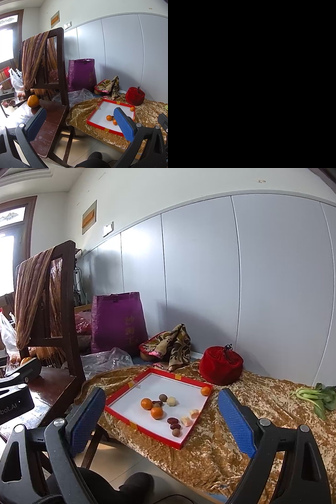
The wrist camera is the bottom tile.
Q: What depth would a depth sensor at the camera report for the purple bag at (118, 320) (millimeters)? Tell me briefly.
A: The distance between the lens and the purple bag at (118, 320) is 639 millimetres.
Q: Depth estimate for point (140, 288), please. (Unit: millimeters) Tell me briefly.
A: Point (140, 288) sits 933 millimetres from the camera.
Q: Estimate the camera's range to point (254, 441). (Unit: millimeters) Tell me briefly.
A: From where the picture was taken, point (254, 441) is about 61 millimetres away.
Q: Give me the range from the camera to point (175, 310). (Unit: millimeters) Tell me briefly.
A: From the lens, point (175, 310) is about 808 millimetres away.
Q: camera to the red-rimmed white tray at (183, 436) distance pls
(Unit: millimeters) Tell me briefly.
A: In this image, the depth of the red-rimmed white tray at (183, 436) is roughly 338 millimetres.
